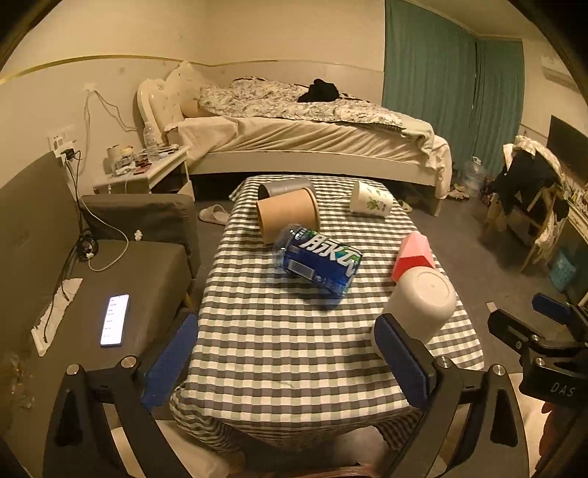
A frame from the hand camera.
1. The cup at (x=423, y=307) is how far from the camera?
The camera depth at the cup at (x=423, y=307) is 16.5 cm.
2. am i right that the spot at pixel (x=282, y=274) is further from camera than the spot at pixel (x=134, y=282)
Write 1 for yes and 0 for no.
0
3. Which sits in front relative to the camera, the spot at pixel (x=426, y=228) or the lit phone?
Comparing the spot at pixel (x=426, y=228) and the lit phone, the smaller distance from the camera belongs to the lit phone.
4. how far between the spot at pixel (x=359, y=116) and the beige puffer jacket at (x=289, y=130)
No beige puffer jacket in view, so I can't say.
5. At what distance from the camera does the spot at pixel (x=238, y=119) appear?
The spot at pixel (x=238, y=119) lies at roughly 117.1 cm from the camera.
